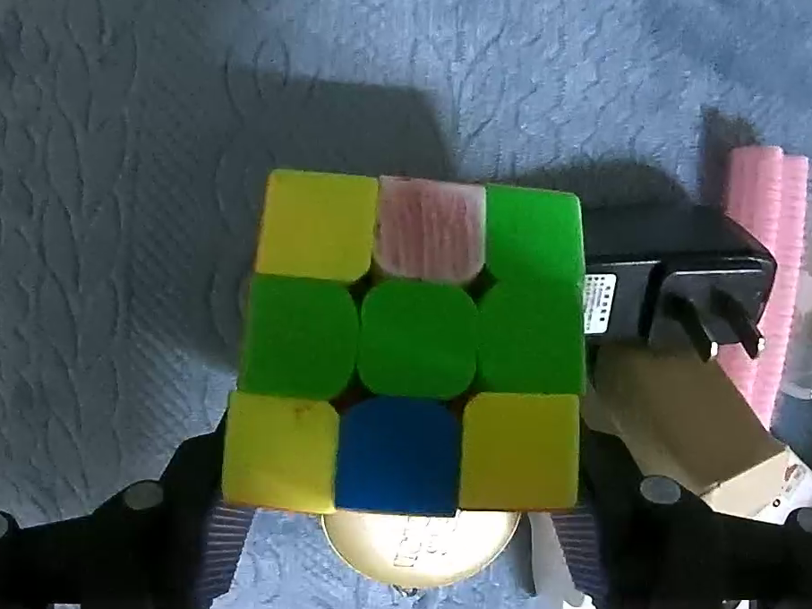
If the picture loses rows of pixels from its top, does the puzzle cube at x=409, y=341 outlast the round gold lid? no
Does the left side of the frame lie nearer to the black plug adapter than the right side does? no
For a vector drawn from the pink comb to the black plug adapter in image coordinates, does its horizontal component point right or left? left
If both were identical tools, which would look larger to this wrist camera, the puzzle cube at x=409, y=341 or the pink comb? the puzzle cube
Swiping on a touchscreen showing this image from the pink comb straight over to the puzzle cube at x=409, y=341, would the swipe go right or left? left
